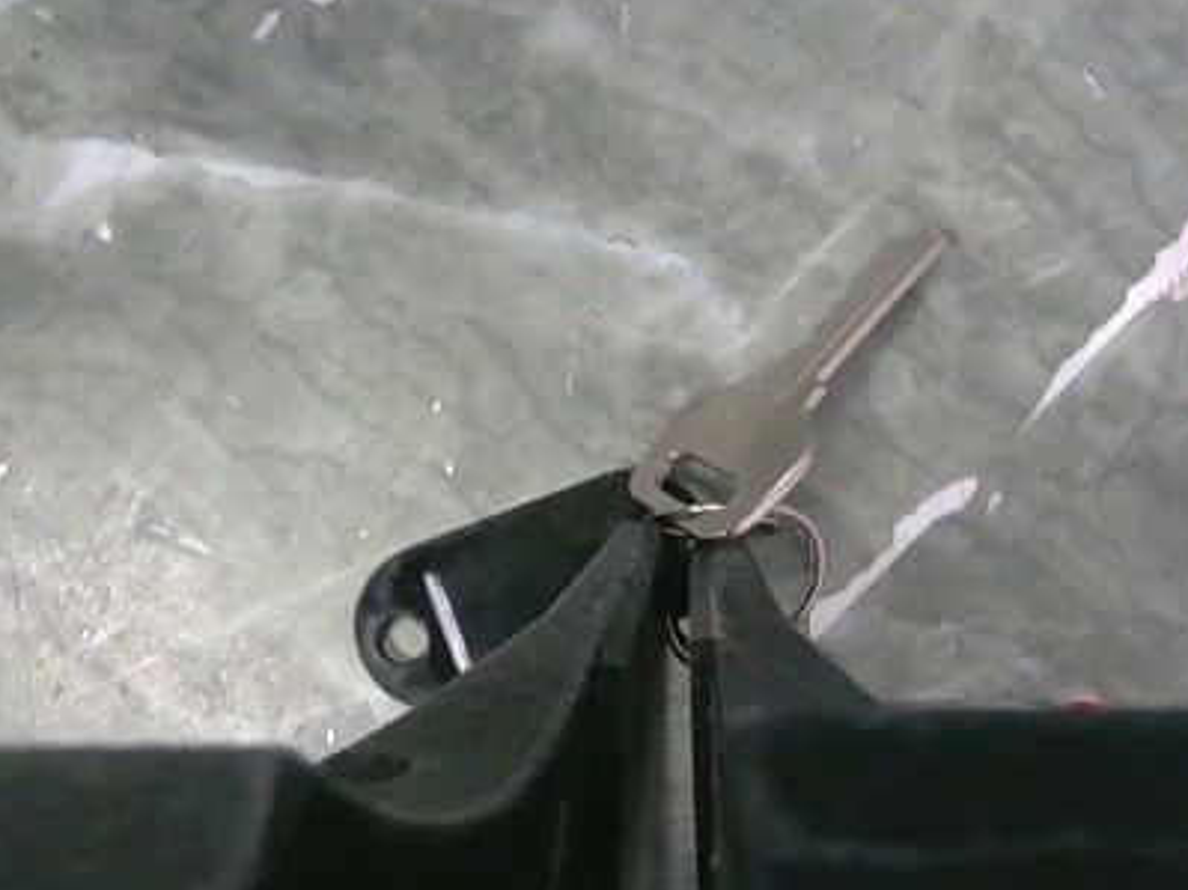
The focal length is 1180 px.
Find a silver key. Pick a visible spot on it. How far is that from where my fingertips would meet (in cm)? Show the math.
Where the fingertips would meet: at (700, 544), depth: about 14.9 cm
Silver key: at (778, 400), depth: about 15.6 cm
Ahead = object depth - fingertip depth = 15.6 - 14.9 = 0.7 cm
Right of the fingertips: about 1.0 cm
Down from the fingertips: about -1.8 cm
Total distance = sqrt(ahead^2 + right^2 + down^2) = sqrt(0.7^2 + 1.0^2 + (-1.8)^2) = 2.2 cm
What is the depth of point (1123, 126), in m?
0.16
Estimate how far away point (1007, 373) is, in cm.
15.9
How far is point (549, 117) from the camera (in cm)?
15.8
